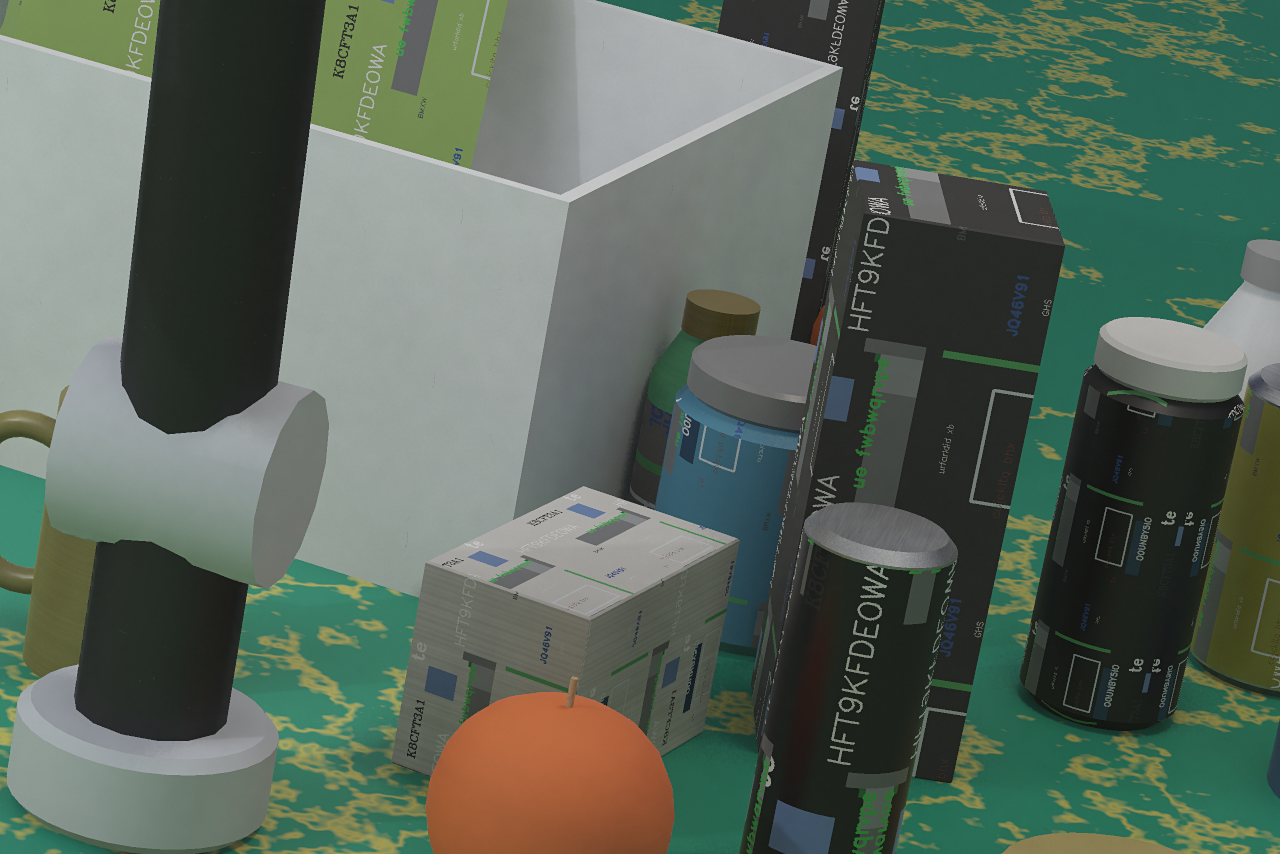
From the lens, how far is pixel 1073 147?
2.737m

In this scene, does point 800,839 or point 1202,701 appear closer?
point 800,839

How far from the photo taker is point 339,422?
1.900 meters

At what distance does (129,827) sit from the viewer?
162.9 centimetres

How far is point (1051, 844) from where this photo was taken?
177.1cm

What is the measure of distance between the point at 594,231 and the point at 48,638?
0.272 meters

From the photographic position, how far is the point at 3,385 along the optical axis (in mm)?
1954

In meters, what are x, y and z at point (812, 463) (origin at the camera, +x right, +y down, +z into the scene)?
(0.062, 0.013, 1.785)

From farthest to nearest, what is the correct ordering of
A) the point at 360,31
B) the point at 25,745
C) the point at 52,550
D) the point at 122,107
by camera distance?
the point at 360,31 > the point at 122,107 > the point at 52,550 > the point at 25,745

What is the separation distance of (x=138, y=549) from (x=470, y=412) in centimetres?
28.0

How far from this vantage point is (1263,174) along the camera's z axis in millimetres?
2754

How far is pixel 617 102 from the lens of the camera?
2147 millimetres

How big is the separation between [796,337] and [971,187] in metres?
0.436

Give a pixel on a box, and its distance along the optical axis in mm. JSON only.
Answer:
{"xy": [924, 396], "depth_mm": 1770}

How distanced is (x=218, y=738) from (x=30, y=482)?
32.7cm

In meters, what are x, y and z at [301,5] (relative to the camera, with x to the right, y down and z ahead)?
(-0.106, -0.133, 1.552)

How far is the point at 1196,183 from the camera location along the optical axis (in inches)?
106.67
